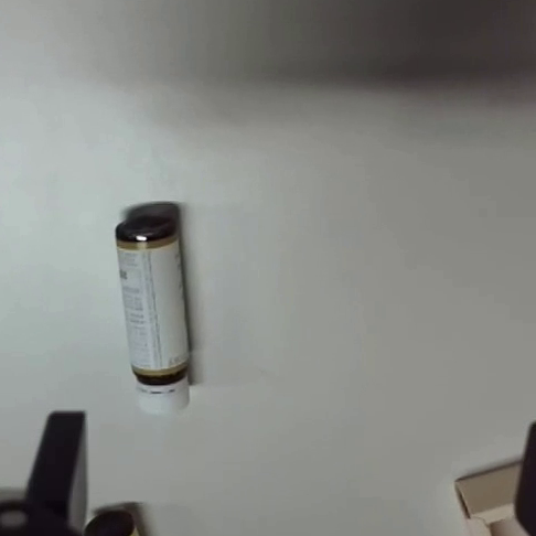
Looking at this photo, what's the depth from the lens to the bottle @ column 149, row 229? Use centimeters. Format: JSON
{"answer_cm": 30.8}
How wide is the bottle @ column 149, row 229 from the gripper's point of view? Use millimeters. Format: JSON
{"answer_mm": 24}
